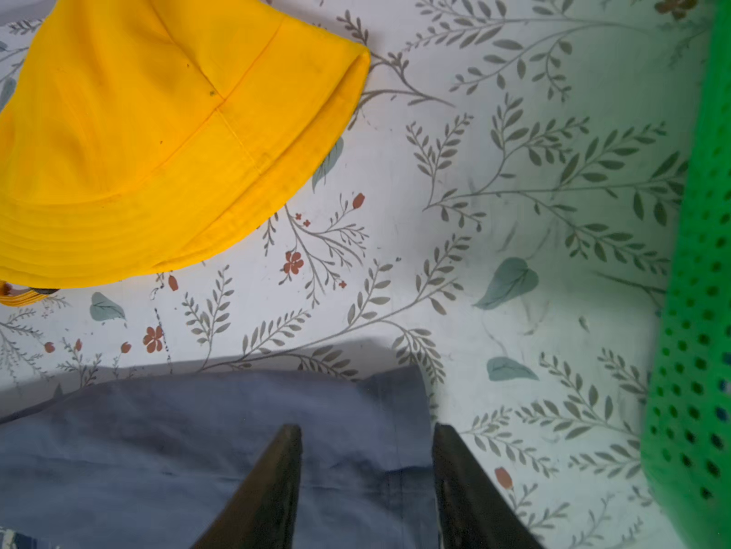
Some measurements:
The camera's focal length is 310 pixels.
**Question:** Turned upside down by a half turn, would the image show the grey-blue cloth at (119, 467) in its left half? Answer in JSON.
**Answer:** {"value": "no"}

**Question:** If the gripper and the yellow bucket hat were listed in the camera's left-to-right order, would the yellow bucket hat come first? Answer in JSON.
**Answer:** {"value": "yes"}

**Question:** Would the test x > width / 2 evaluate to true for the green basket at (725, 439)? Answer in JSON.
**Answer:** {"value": "yes"}

